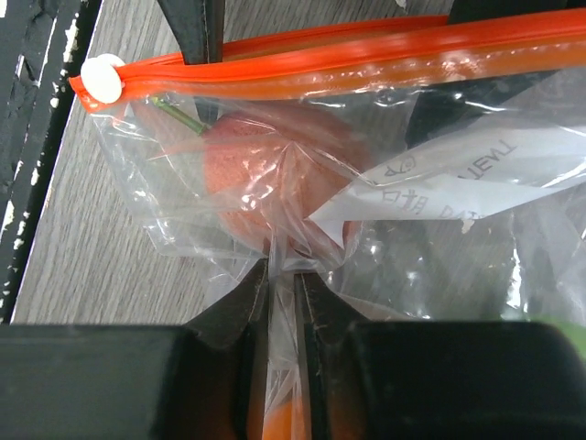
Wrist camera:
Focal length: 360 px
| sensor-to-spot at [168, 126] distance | 0.15 m |
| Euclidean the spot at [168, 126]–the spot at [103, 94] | 0.03 m |
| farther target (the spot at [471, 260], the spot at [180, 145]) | The spot at [471, 260] |
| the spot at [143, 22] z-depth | 0.15 m |
